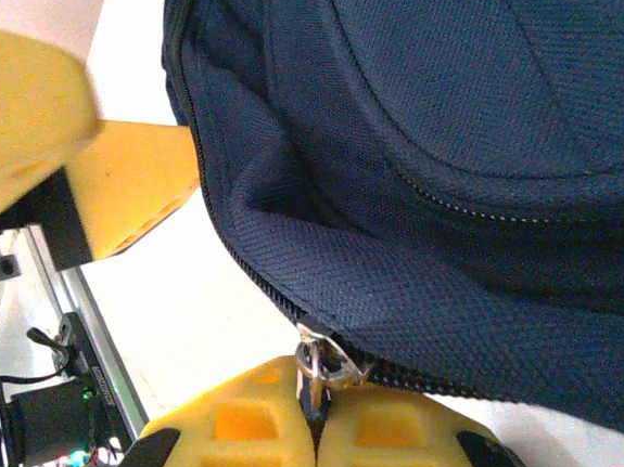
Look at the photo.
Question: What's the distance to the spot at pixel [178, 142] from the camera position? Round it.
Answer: Roughly 16 cm.

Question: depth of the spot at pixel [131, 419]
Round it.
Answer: Roughly 36 cm.

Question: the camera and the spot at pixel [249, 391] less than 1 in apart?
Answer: No.

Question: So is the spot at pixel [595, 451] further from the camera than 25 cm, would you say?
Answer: No.

